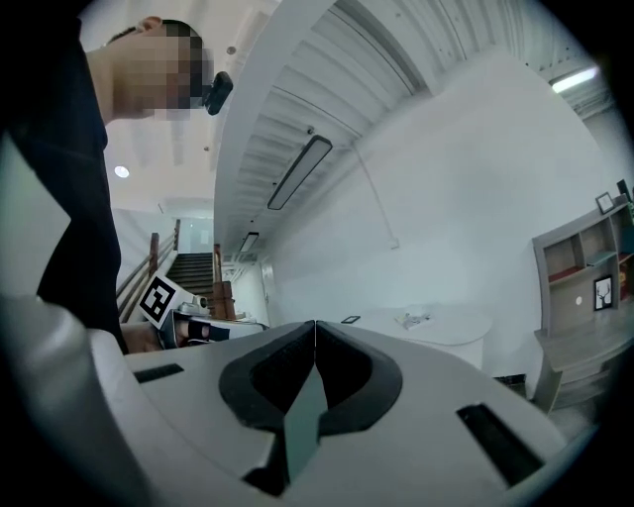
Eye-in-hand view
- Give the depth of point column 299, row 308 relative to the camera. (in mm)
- 2787 mm
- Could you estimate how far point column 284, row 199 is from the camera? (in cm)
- 185.5 cm
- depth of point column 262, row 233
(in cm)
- 381.1 cm
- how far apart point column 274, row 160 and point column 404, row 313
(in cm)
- 206.7 cm
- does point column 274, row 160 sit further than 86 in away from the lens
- no
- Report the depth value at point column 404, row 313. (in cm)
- 102.5 cm
